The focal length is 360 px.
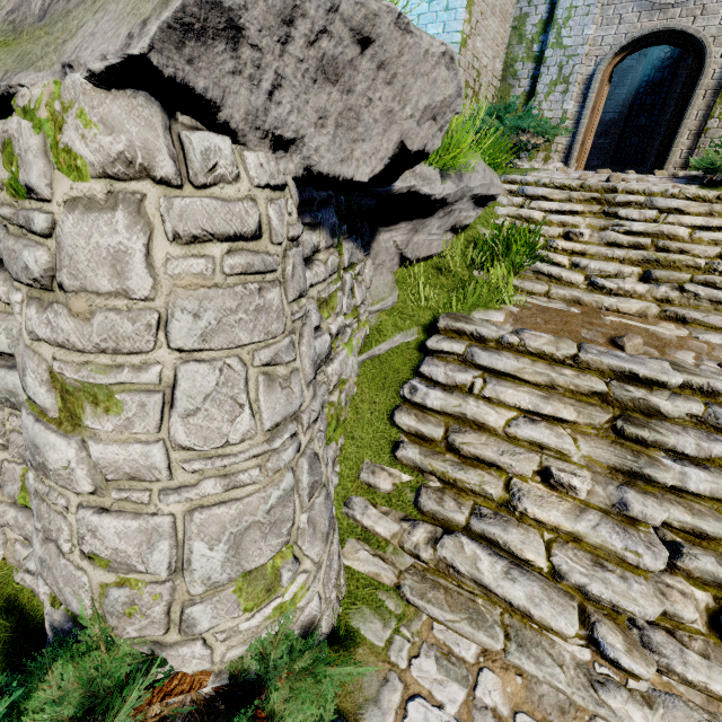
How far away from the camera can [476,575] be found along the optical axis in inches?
118

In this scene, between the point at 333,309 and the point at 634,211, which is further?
the point at 634,211

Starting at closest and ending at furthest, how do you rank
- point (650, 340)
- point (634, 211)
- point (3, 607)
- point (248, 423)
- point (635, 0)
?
point (248, 423) → point (3, 607) → point (650, 340) → point (634, 211) → point (635, 0)

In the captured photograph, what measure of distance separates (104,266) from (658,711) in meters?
4.38

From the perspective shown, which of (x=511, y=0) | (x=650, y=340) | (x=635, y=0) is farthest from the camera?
(x=511, y=0)

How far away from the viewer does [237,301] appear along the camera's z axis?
1.89 metres

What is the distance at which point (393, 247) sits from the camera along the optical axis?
16.8ft

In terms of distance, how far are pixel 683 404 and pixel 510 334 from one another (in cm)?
177

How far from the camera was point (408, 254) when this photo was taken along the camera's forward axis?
5.41m

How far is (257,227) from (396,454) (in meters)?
2.72

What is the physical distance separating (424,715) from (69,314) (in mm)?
3322

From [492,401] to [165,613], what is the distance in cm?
345

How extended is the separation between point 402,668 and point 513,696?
0.80 meters

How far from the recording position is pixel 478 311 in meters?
5.08

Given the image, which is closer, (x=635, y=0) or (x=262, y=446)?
(x=262, y=446)

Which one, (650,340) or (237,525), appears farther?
(650,340)

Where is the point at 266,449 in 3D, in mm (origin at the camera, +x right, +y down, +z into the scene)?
(-547, 515, 2098)

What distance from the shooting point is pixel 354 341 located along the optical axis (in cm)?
428

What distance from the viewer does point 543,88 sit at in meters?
9.44

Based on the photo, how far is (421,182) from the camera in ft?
14.6

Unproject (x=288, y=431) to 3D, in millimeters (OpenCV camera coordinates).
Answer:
(-448, 434, 2225)

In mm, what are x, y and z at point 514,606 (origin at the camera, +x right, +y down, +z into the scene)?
(1233, 1965, 2891)

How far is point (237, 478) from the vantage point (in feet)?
6.61
